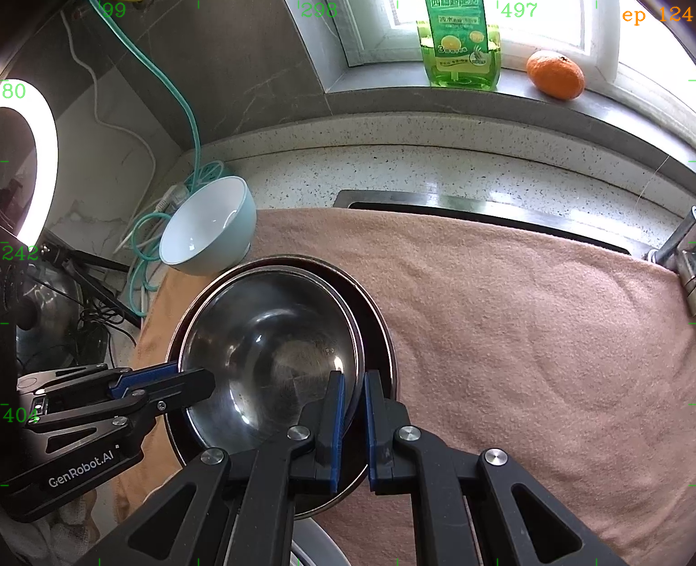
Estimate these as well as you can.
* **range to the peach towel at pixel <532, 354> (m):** 0.155
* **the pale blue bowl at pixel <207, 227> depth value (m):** 0.270
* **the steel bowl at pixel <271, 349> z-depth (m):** 0.165
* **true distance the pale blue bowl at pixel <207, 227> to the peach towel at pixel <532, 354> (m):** 0.318
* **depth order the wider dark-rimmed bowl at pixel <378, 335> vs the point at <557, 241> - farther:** point at <557, 241>
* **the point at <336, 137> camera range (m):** 0.362
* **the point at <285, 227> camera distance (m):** 0.273
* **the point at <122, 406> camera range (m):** 0.082
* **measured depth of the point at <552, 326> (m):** 0.158
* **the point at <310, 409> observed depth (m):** 0.095
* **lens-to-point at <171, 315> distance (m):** 0.264
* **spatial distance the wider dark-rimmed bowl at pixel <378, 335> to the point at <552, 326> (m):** 0.137
